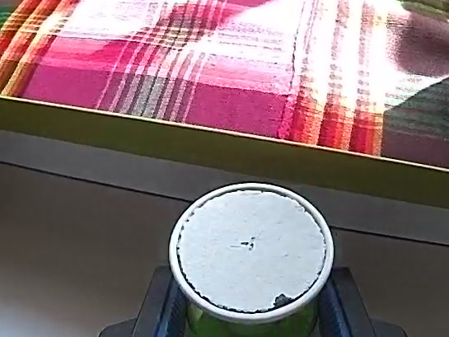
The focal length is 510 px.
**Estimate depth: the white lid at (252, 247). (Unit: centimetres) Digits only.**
10.3

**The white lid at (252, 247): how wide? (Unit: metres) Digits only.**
0.034

